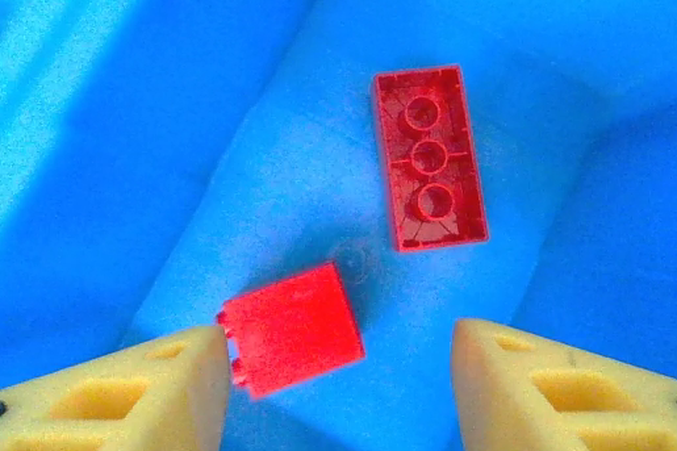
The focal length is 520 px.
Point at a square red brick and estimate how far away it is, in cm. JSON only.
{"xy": [292, 330], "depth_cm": 16.2}
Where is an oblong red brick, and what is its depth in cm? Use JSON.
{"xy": [429, 159], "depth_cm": 19.0}
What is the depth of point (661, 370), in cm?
11.3
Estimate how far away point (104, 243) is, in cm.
13.6
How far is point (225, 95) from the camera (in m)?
0.169
